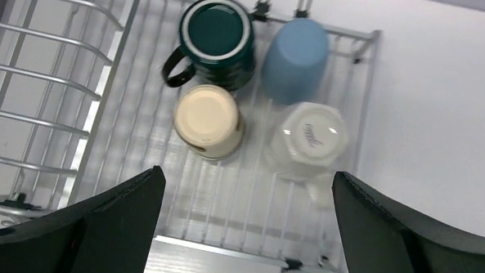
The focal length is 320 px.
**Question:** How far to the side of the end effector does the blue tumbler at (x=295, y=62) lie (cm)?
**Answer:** Right: 3.8cm

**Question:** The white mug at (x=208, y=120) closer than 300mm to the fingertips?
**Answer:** Yes

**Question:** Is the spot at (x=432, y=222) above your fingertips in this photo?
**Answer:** No

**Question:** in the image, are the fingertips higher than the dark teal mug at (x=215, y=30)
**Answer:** No

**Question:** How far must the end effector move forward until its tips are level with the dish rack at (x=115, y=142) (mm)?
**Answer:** 192mm

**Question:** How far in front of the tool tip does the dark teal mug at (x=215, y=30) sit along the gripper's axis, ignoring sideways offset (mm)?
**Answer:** 218mm

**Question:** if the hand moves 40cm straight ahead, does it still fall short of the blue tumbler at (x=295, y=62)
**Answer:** No

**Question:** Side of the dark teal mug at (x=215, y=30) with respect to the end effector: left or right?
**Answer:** Left

